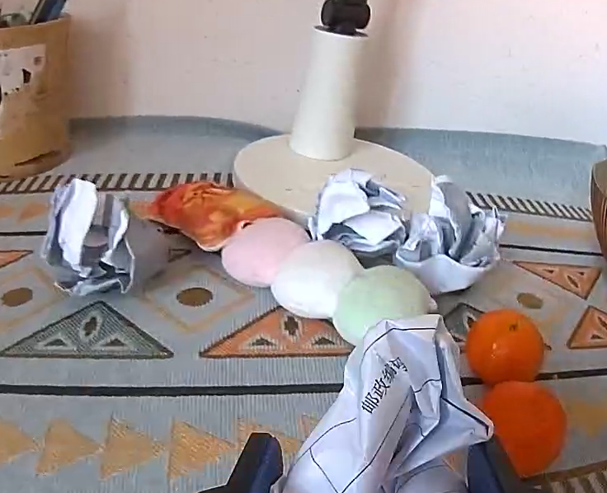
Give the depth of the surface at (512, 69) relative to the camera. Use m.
0.448
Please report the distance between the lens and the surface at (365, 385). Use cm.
9.9
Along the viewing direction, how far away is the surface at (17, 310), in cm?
23.4
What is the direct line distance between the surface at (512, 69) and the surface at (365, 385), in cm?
44.6
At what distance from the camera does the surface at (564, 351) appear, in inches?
10.0
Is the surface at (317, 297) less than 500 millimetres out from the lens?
yes
